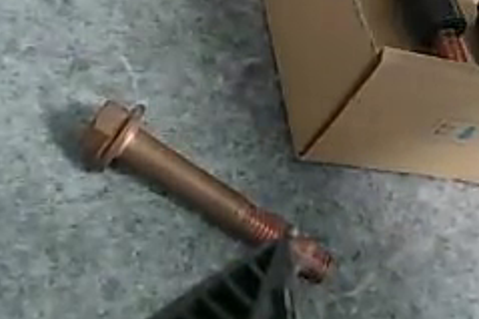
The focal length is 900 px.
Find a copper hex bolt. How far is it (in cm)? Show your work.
Location: (119, 137)
Edges: (91, 123), (315, 240)
Size in the image = sqrt((315 - 91)^2 + (240 - 123)^2) = 253 px
Actual size ≈ 6.8 cm
Depth = focal length * actual size / size in the image = 900 * 6.8 / 253 = 24.2 cm
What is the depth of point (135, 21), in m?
0.273
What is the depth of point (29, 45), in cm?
24.9
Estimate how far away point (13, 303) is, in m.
0.204
